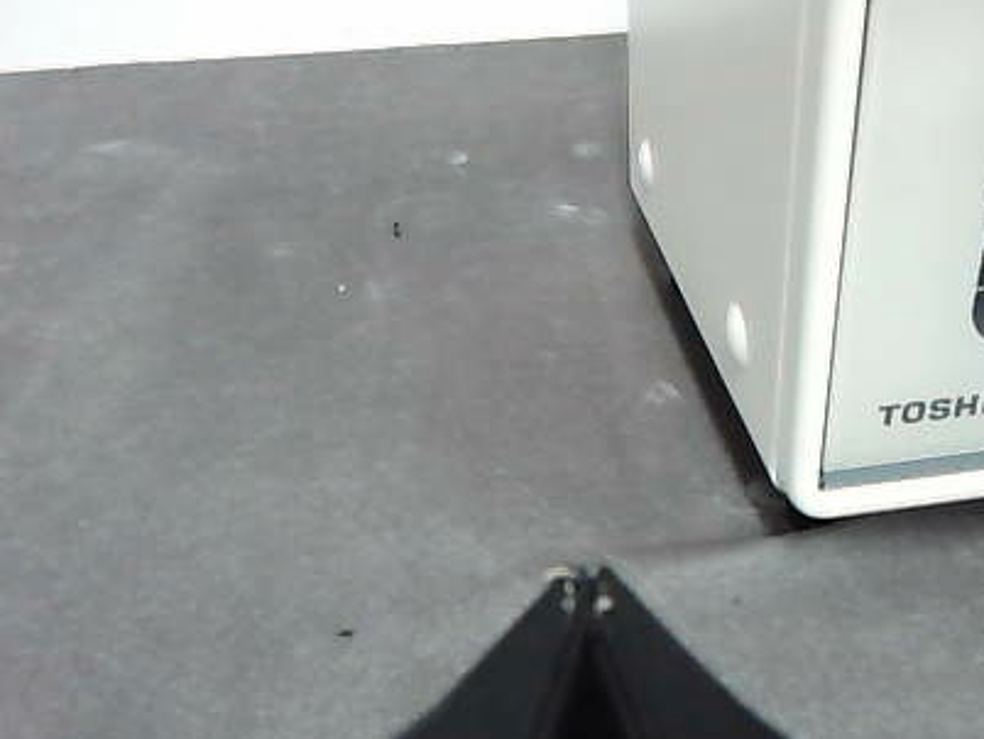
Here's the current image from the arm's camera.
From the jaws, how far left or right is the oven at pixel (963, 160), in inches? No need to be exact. right by 3 in
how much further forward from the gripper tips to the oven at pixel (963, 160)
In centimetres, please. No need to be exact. around 12 cm
